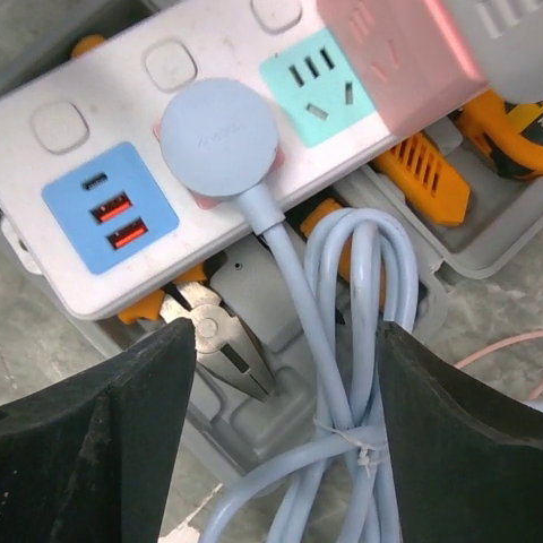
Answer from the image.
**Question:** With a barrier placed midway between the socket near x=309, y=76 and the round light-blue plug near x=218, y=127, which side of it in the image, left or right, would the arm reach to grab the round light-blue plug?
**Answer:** left

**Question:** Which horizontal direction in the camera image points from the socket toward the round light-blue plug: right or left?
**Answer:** left

